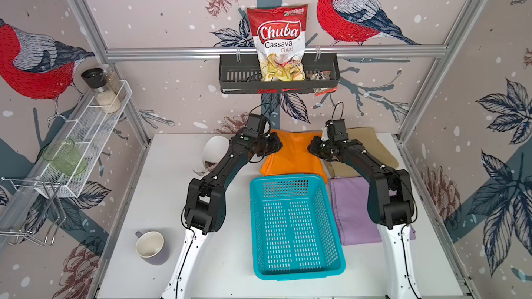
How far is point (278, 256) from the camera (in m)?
0.887
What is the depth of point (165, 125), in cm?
123.3
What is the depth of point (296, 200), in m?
1.021
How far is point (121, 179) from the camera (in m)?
1.146
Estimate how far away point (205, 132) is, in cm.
126.8
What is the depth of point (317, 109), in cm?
119.4
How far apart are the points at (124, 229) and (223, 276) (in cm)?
39.9
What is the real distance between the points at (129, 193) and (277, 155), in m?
0.637
